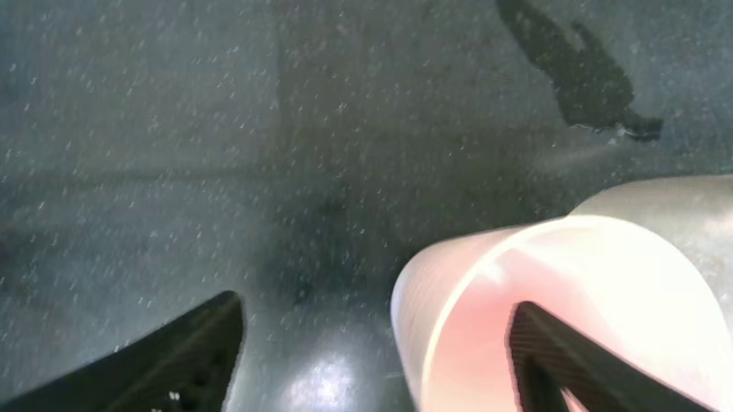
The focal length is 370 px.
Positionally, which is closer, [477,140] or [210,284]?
[210,284]

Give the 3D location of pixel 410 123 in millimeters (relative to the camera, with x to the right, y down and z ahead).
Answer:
(24, -39, 173)

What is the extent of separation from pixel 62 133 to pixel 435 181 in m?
0.159

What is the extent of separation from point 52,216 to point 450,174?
0.169 meters

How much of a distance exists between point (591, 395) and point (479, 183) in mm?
123

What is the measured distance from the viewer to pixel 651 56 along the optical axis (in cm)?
19.7

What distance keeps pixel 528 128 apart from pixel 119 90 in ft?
0.612

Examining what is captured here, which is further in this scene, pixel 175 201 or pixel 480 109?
pixel 480 109

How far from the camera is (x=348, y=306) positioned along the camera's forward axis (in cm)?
16.3

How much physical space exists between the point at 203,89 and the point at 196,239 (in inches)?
2.54

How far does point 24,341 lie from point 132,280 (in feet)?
0.146

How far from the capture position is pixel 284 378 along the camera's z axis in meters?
0.157

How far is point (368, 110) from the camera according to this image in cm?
17.1

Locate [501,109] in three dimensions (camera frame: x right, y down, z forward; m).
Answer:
(0.070, -0.048, 0.181)

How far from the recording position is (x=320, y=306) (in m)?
0.161

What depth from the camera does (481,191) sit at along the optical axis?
0.579 feet

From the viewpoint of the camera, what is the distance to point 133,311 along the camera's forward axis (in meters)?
0.150

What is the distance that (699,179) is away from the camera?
19.7 centimetres

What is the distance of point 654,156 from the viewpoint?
194mm

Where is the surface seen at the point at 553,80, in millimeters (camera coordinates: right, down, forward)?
(99, -64, 187)

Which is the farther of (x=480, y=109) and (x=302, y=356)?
(x=480, y=109)
